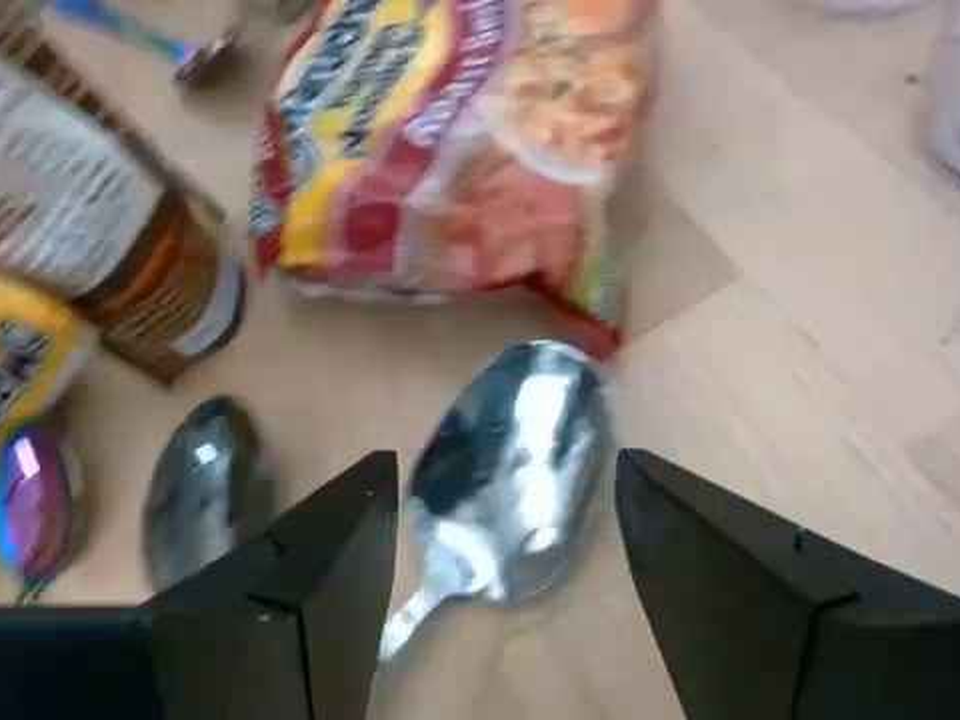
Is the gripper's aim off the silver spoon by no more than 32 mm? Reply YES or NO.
YES.
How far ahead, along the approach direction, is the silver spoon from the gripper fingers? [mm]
25 mm.
